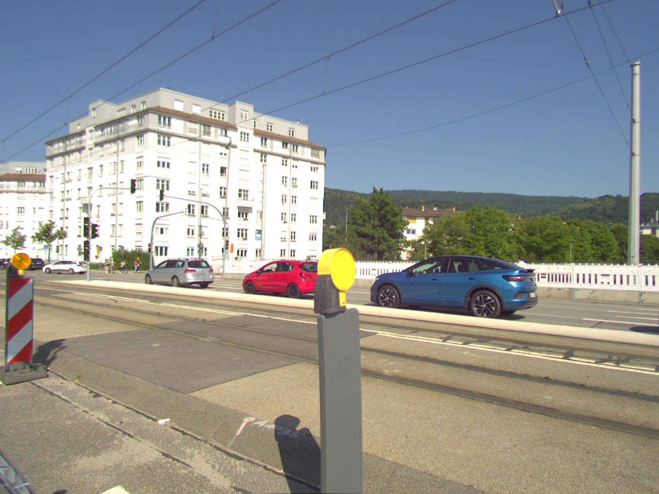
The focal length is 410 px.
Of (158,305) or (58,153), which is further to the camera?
(58,153)

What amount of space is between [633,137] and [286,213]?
1994 inches

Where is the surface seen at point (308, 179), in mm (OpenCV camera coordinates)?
(-3553, -10736, 67488)

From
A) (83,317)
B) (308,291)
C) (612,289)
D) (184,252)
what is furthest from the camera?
(184,252)

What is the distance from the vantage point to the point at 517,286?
10.0 meters

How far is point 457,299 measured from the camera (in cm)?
1089

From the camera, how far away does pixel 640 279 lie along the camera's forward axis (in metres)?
15.6

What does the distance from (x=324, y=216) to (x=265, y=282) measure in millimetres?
63331

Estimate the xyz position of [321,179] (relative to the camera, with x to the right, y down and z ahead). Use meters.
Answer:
(-1.51, -11.02, 69.29)

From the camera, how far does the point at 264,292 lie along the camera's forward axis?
54.2 feet

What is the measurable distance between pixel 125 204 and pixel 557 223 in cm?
7302

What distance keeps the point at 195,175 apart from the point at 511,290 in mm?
51458

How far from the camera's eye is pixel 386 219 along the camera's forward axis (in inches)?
2002

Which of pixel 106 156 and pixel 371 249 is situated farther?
pixel 106 156

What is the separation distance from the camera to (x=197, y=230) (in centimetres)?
5519

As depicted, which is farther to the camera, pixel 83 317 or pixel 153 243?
pixel 153 243

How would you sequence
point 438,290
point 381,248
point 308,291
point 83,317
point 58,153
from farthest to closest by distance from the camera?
point 58,153 → point 381,248 → point 308,291 → point 438,290 → point 83,317

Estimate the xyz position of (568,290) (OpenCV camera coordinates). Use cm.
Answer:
(955, 168, 1689)

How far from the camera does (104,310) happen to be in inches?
406

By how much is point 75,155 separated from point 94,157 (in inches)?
238

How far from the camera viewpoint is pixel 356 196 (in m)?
53.0

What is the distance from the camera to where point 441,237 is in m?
57.6

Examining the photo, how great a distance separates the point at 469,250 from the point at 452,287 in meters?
48.7
